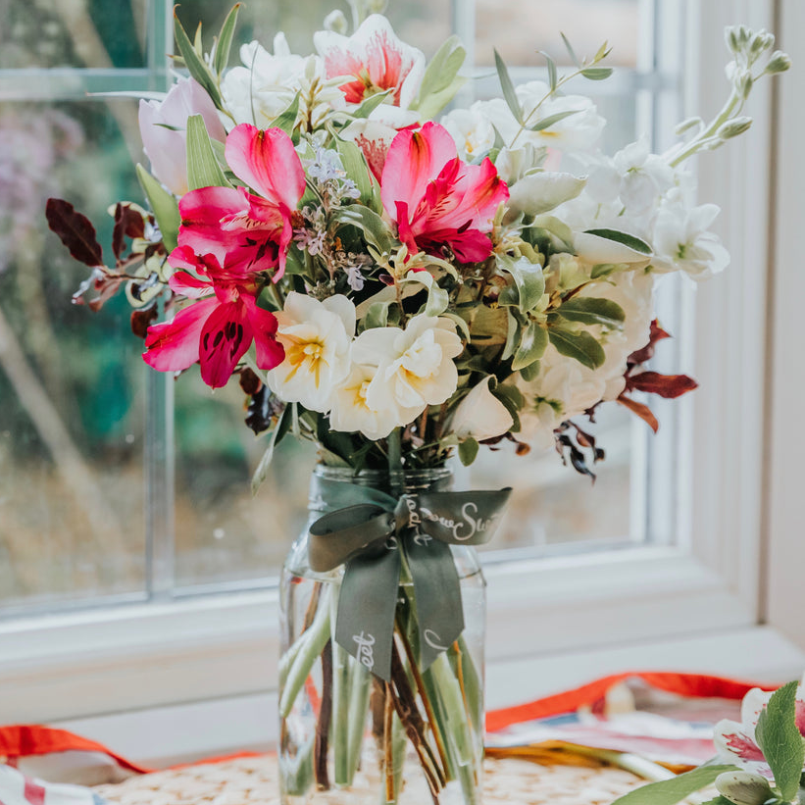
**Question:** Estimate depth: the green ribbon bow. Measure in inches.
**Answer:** 29.8 inches.

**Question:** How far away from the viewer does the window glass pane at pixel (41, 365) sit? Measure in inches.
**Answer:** 38.4 inches.

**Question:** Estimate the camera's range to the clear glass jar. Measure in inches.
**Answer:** 30.8 inches.

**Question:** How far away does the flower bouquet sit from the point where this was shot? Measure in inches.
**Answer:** 27.7 inches.

